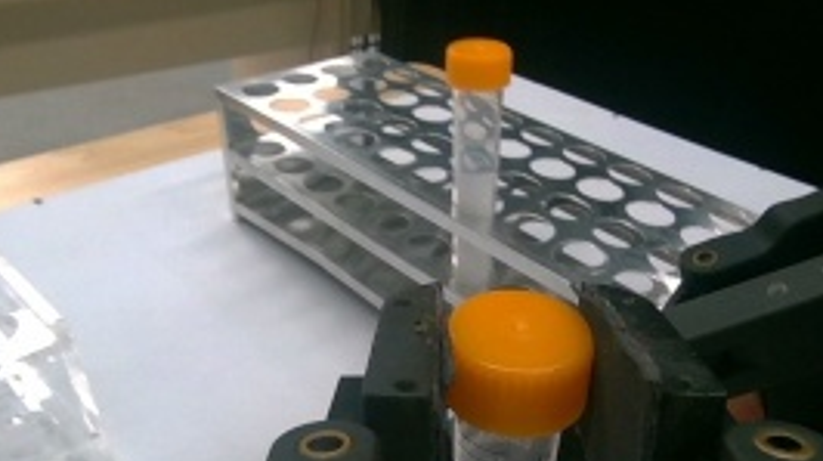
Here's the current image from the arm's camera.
I'm about to grab the orange cap at 521,338. How wide is it in centimeters? Return JSON. Answer: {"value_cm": 1.9}
Distance of the orange cap at 521,338 from the lens in centimeters? Return JSON. Answer: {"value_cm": 9.4}
